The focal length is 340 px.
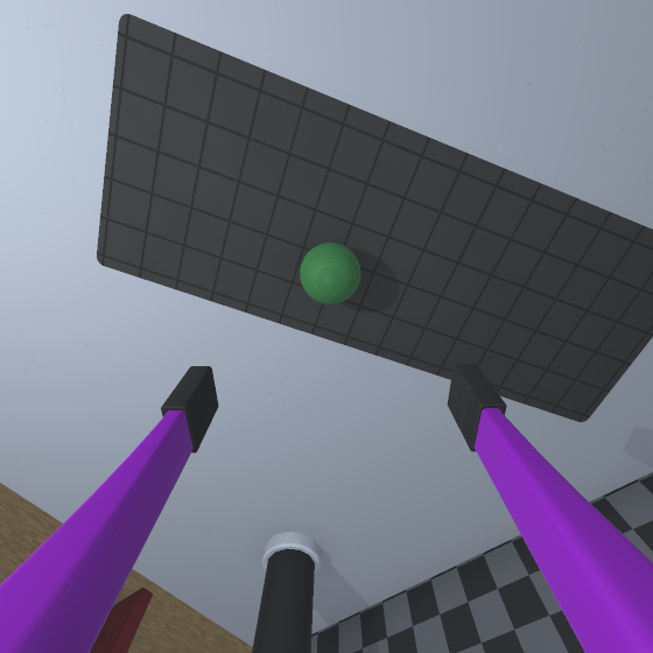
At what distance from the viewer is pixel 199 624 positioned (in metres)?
2.162

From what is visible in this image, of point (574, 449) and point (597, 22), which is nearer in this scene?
point (597, 22)

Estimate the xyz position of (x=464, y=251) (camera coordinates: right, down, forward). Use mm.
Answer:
(146, -80, 361)

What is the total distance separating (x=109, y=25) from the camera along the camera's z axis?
0.295 metres

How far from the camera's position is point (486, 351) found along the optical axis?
1.327ft

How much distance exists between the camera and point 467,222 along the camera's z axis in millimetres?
350

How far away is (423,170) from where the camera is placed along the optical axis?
33.3 cm

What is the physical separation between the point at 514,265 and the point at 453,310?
78 mm

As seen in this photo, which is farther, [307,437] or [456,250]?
[307,437]

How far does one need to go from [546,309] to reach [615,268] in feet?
0.254

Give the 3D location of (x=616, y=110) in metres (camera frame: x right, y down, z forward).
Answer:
(0.265, -0.198, 0.312)

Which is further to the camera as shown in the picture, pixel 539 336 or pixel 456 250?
pixel 539 336

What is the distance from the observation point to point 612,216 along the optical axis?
0.346 metres

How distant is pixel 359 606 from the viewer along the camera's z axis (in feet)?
1.944

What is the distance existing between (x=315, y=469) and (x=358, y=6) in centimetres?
50.9

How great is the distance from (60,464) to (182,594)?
31.3cm

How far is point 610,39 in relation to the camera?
293 millimetres
